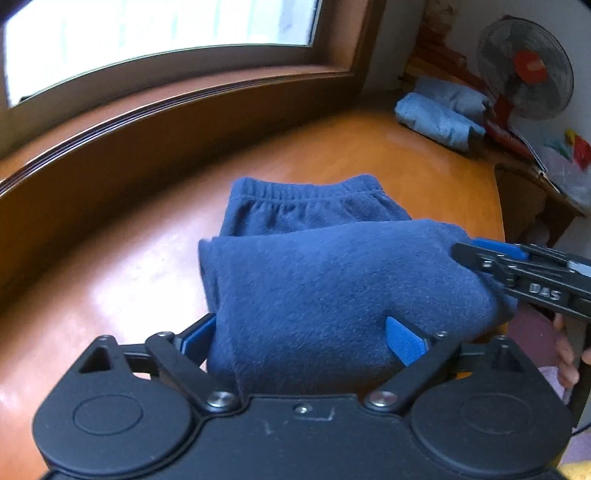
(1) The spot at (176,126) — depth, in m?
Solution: Depth: 0.289 m.
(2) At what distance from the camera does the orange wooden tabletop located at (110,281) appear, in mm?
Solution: Maybe 192 mm.
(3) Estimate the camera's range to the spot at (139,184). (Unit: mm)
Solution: Its depth is about 280 mm.
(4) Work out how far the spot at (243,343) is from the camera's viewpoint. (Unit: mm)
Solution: The camera is 120 mm from the spot at (243,343).
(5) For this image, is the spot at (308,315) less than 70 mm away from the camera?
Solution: No.
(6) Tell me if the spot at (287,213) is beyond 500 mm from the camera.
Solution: No.
